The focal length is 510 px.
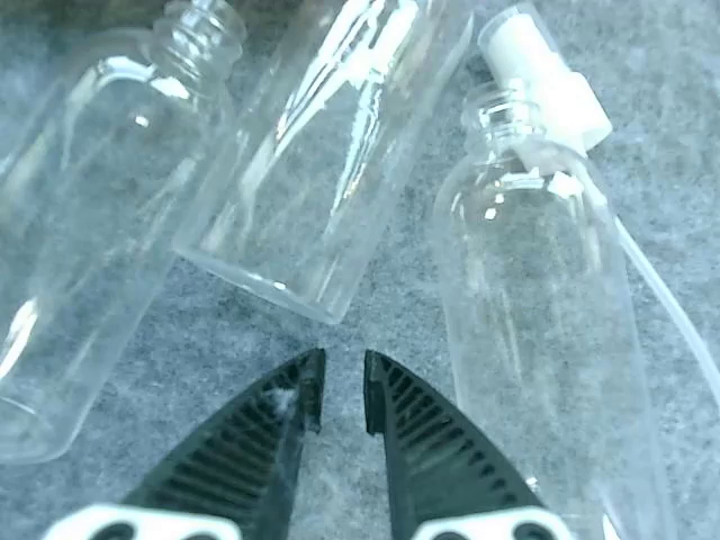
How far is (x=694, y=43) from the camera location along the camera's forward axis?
156 millimetres

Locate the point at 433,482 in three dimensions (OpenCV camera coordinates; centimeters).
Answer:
(1.0, 3.6, 8.7)

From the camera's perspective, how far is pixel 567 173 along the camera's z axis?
0.15 meters

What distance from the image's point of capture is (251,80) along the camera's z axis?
0.473ft

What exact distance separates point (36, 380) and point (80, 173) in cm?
5.5

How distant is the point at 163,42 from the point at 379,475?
0.388ft

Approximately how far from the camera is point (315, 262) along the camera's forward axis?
0.14 metres

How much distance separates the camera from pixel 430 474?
3.48 inches

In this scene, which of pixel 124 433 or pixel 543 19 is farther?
pixel 543 19

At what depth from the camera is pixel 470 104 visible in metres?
0.15

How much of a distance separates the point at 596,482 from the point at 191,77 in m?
0.15

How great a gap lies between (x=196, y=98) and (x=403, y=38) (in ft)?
0.20

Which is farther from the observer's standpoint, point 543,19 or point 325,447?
point 543,19

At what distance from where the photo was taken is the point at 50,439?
0.13 meters

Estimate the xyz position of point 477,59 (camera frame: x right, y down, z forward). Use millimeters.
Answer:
(31, -63, 150)

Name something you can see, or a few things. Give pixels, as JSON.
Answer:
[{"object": "clear bottles", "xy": [529, 282]}]

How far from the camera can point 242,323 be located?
13.5 cm
